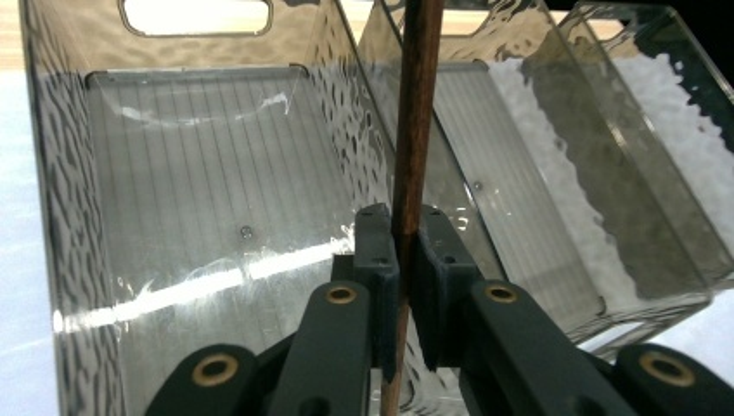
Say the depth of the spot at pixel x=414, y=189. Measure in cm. The spot at pixel x=414, y=189 appears at a camera distance of 8.6 centimetres.
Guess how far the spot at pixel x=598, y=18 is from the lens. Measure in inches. The camera sees the spot at pixel x=598, y=18 at a depth of 14.8 inches.
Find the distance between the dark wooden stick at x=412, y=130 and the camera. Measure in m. The camera sees the dark wooden stick at x=412, y=130 at a depth of 0.079 metres.
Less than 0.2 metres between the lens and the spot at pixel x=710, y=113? No
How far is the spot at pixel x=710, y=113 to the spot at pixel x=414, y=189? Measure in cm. Measured in 3D, the distance from the spot at pixel x=710, y=113 to the spot at pixel x=414, y=189 is 45.7 centimetres.
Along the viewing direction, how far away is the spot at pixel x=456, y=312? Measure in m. From the viewpoint of this photo, the spot at pixel x=456, y=312 is 0.077 metres away.
